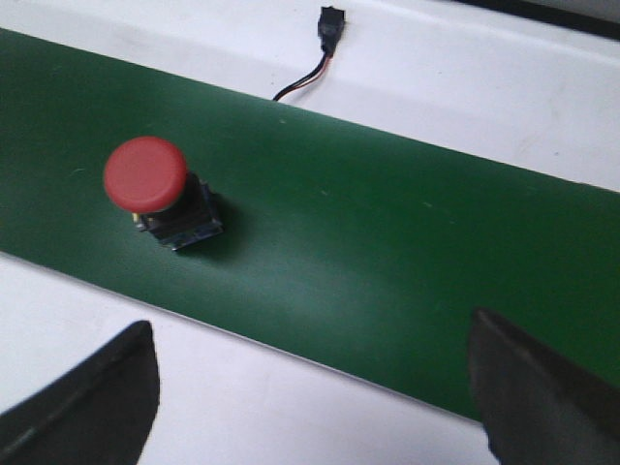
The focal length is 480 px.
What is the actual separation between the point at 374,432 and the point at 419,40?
30.6cm

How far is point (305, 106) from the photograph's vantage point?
1.268 ft

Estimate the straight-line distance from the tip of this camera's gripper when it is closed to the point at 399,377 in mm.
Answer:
156

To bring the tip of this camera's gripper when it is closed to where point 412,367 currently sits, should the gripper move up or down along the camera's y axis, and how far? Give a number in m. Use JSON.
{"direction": "down", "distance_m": 0.047}

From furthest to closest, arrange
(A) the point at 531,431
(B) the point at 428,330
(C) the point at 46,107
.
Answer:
1. (C) the point at 46,107
2. (B) the point at 428,330
3. (A) the point at 531,431

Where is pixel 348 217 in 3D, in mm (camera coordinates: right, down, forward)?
(24, -2, 284)

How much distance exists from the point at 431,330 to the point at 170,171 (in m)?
0.16

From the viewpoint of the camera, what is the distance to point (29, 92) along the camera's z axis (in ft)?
1.07

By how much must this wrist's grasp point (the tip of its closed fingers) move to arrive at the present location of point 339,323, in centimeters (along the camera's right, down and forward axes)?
(1.5, 2.5, 15.0)

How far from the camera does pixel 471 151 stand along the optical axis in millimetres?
366

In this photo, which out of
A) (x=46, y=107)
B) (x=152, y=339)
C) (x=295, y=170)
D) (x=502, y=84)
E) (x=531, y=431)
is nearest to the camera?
(x=531, y=431)

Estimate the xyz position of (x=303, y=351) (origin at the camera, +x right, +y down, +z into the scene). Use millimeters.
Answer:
(-2, 72, 263)

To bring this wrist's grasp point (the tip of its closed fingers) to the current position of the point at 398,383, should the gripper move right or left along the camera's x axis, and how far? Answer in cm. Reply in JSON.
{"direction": "right", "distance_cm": 4.6}

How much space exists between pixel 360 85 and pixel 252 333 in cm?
22.5

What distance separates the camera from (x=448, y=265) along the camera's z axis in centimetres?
27.3

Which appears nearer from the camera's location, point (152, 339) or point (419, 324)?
point (152, 339)

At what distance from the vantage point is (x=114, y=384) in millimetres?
90

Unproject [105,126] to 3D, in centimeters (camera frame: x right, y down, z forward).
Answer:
(-13.2, -6.2, 31.3)

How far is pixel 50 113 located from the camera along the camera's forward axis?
31.9 cm

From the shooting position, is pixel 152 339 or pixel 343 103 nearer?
pixel 152 339

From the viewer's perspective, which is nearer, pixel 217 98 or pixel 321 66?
pixel 217 98

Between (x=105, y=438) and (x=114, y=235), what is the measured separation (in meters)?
0.22

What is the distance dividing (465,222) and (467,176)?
0.03 m

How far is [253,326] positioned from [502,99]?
0.871 feet

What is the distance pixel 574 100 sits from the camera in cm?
37.6

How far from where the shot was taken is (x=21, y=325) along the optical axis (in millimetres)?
347

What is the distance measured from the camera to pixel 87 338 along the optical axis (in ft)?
1.12
